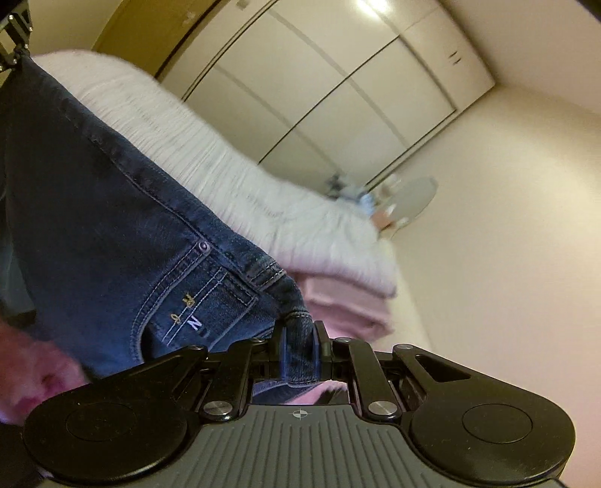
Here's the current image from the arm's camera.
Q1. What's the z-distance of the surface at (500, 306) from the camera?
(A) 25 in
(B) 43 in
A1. (B)

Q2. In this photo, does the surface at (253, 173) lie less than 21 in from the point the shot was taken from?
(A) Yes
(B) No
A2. (B)

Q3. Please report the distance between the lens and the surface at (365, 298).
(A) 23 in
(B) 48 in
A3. (B)

